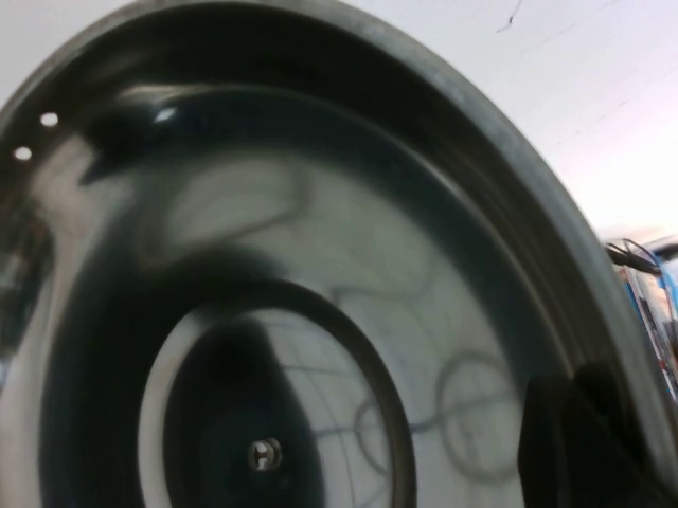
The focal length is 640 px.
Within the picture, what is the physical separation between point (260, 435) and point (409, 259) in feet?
0.242

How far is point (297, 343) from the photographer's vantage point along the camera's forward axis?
0.187m

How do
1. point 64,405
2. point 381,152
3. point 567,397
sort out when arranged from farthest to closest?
point 64,405 → point 381,152 → point 567,397

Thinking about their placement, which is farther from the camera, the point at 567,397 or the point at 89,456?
the point at 89,456

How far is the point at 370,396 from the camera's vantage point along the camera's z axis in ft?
0.582

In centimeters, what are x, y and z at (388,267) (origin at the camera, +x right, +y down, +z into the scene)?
(1.4, 0.1, 16.4)

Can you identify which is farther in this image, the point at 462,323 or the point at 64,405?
the point at 64,405

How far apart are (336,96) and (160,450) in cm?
12.1

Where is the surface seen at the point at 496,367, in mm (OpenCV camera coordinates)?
(37, 24, 148)

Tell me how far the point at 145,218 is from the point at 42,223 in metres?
0.029

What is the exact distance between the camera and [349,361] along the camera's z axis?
0.592ft

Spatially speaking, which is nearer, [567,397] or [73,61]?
[567,397]

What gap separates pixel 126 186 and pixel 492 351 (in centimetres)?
10.9

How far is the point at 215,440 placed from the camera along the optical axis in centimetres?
19.5

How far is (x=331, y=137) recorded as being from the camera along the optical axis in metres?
0.157

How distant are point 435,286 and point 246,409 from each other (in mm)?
73

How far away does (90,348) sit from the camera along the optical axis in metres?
0.195

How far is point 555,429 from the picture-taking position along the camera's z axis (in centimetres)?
9.2

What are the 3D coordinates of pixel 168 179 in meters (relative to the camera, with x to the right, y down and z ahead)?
(-0.046, -0.023, 0.180)

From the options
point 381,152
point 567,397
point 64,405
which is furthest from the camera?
point 64,405

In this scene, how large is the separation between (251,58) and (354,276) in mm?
61

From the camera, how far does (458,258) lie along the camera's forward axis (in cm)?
14.9

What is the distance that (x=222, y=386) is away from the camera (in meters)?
0.194
